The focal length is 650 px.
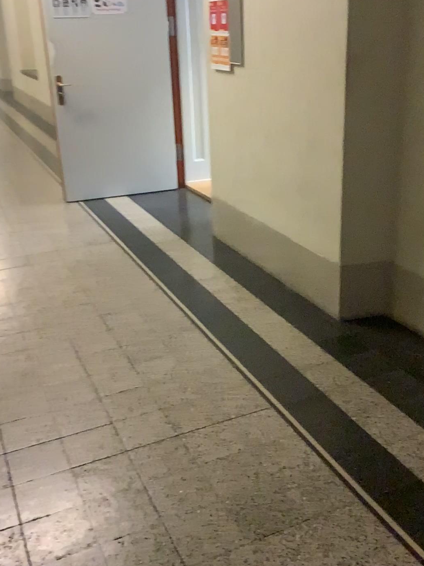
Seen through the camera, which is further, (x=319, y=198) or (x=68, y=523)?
(x=319, y=198)

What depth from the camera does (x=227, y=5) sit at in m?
3.83

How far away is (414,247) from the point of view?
122 inches

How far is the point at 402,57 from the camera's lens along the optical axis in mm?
2930

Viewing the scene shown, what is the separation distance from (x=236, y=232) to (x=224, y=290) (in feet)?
2.32

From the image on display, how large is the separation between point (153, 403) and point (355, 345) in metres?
1.02

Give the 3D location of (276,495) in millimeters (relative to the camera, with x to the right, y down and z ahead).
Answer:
(212, 696, 2178)

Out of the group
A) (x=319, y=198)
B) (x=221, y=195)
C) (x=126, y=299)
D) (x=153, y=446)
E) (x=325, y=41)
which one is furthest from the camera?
(x=221, y=195)

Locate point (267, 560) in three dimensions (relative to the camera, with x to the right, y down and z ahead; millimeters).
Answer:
(160, 797, 1928)

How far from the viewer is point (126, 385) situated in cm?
286

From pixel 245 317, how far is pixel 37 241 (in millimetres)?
1996

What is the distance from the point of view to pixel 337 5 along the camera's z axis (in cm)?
281

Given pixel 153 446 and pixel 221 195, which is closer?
pixel 153 446

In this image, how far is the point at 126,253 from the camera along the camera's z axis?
4449 mm

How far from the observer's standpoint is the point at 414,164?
9.75 feet

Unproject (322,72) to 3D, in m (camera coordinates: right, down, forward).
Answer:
(0.53, -1.01, 3.05)

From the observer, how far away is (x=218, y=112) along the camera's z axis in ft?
13.8

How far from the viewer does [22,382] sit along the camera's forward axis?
292cm

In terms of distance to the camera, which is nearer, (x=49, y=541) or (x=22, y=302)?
(x=49, y=541)

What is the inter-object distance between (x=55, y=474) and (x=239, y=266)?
2.10 meters

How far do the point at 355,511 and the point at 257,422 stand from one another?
0.58 meters

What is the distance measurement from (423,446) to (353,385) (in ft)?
1.56

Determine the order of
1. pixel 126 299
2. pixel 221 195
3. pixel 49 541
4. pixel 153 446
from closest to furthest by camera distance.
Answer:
pixel 49 541 → pixel 153 446 → pixel 126 299 → pixel 221 195
